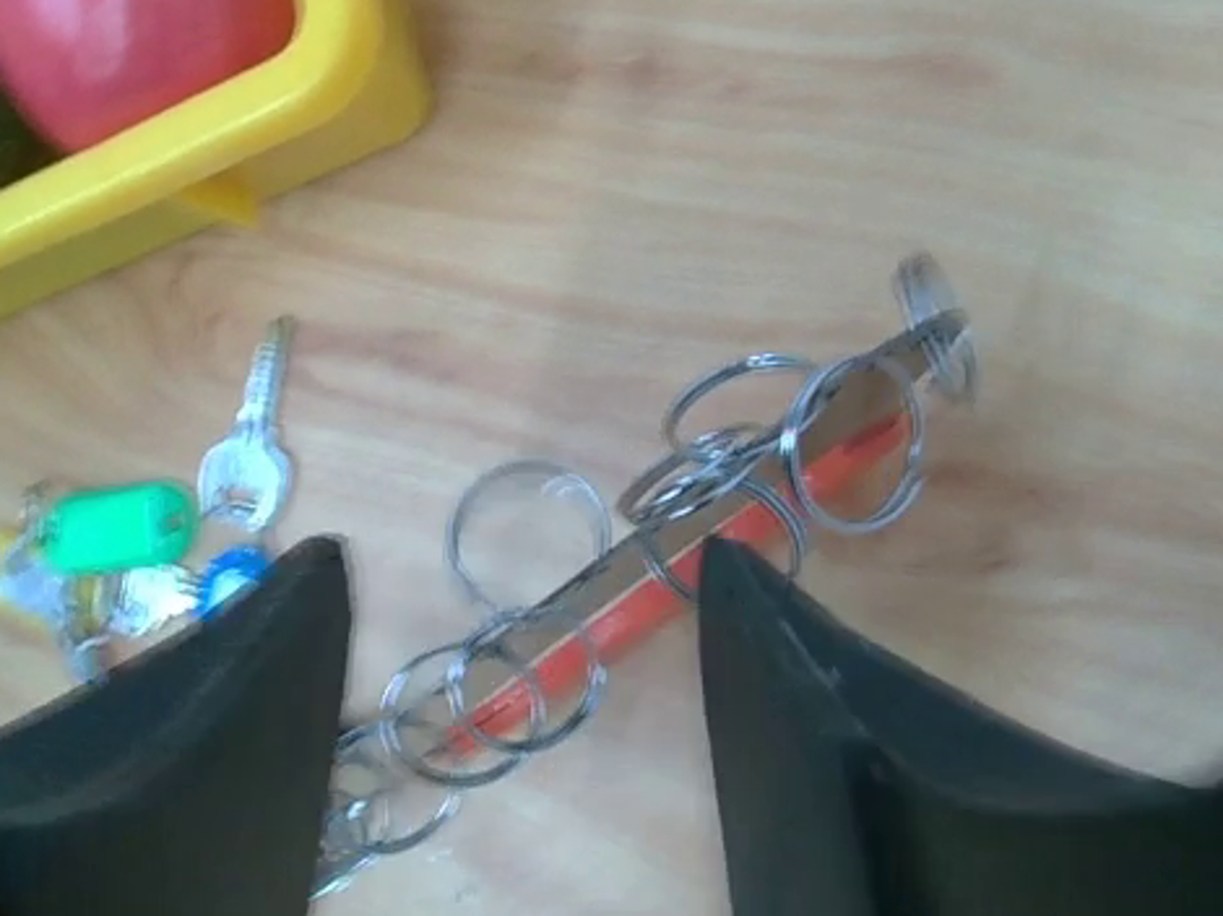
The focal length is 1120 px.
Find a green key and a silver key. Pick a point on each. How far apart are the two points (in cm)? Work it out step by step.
Green key: pixel (118, 526), depth ≈ 29.3 cm
Silver key: pixel (248, 467), depth ≈ 28.3 cm
Gap in the image plane ≈ 4.0 cm
Depth gap = 29.3 - 28.3 = 1.0 cm
Distance = √(gap in the image plane² + depth gap²) = √(4.0² + 1.0²) = 4.1 cm
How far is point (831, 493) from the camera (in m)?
0.23
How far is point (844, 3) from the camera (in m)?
0.23
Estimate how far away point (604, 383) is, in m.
0.25
